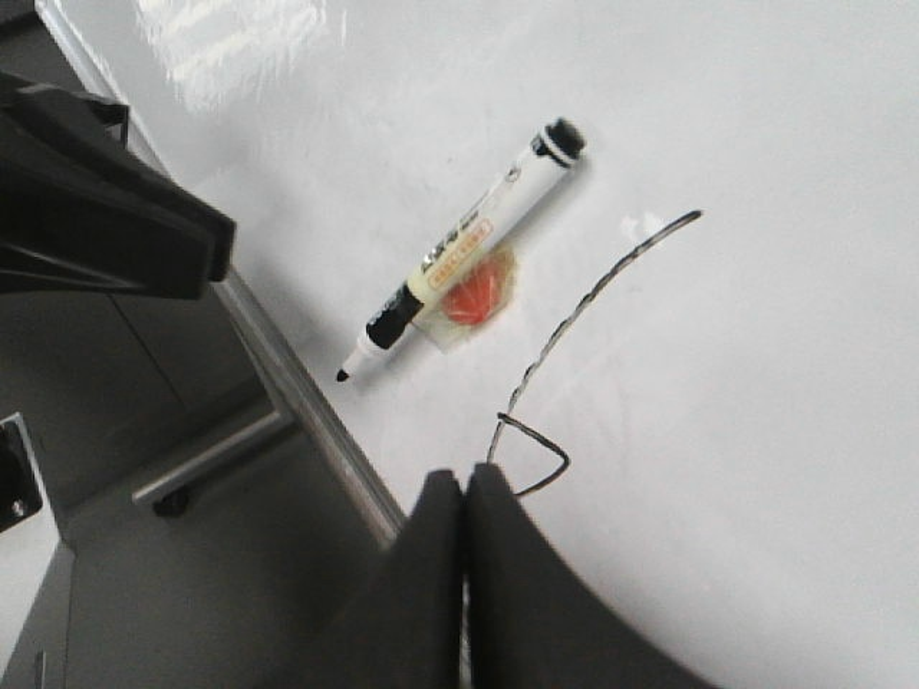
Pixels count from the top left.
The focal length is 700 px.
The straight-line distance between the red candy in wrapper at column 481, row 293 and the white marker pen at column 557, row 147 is 6 centimetres.
